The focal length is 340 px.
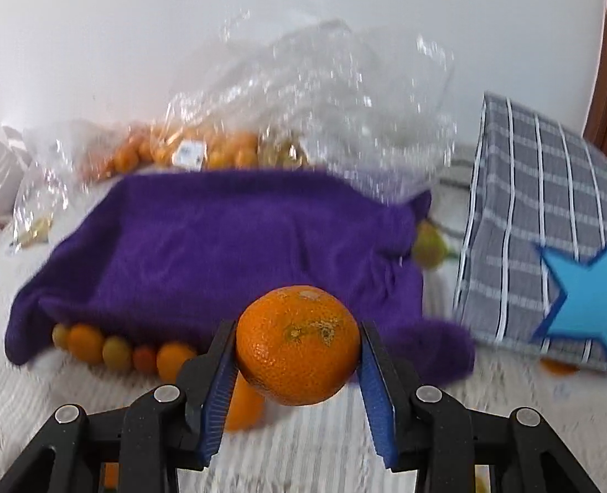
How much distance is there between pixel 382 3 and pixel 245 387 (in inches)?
18.48

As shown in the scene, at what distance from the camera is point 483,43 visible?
37.6 centimetres

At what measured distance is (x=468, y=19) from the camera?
0.356 m

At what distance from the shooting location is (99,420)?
0.212ft

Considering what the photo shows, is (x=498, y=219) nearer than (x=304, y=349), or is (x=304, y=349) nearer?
(x=304, y=349)

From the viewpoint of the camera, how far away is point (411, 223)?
27.8 cm

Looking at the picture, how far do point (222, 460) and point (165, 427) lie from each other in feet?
0.488

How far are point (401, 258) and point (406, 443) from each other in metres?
0.211

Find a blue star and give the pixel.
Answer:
[600, 301]

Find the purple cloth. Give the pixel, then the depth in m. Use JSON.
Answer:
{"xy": [225, 248], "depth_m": 0.319}

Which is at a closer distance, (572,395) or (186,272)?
(572,395)

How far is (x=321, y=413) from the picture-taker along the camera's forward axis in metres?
0.202

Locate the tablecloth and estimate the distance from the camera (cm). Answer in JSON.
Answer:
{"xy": [319, 475], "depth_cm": 17.0}

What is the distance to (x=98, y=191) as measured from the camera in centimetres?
43.0

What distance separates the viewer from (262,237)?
328mm

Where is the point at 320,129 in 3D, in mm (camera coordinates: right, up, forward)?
(20, 134, 374)

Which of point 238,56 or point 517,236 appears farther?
point 238,56

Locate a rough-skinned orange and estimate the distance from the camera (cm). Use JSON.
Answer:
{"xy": [298, 345], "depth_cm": 9.5}

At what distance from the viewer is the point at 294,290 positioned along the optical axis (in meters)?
0.111

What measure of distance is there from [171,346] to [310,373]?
6.11 inches

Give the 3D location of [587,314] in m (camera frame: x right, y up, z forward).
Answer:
(0.232, -0.056, 0.203)
